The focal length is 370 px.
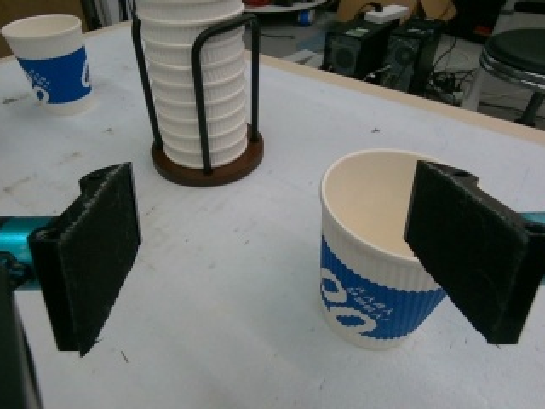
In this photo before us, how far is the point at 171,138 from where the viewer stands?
1.015ft

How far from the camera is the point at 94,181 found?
0.286 feet

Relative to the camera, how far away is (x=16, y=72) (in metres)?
0.504

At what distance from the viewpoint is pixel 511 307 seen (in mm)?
79

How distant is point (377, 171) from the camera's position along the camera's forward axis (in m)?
0.203

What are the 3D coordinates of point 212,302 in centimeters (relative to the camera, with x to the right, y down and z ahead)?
(-3.9, 6.2, 23.3)

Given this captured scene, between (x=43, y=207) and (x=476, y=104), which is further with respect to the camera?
(x=476, y=104)

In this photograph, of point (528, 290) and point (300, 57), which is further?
point (300, 57)

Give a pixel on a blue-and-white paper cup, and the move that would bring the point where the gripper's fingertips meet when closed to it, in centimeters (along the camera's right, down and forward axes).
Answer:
(363, 275), offset (4.0, 2.5, 5.4)

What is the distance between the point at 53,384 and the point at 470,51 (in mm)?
2765

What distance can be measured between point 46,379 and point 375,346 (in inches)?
7.16

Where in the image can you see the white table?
[240,282]

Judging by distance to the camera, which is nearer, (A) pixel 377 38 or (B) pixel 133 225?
(B) pixel 133 225

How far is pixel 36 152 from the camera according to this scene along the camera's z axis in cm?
35.3

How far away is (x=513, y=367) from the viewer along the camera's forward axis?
0.696ft

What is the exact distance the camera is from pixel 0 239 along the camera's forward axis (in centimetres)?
7.2

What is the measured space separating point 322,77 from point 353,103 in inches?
3.28

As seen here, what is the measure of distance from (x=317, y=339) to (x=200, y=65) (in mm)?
193

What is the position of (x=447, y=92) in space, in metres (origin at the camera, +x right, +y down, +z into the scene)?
(0.859, -0.553, 1.896)
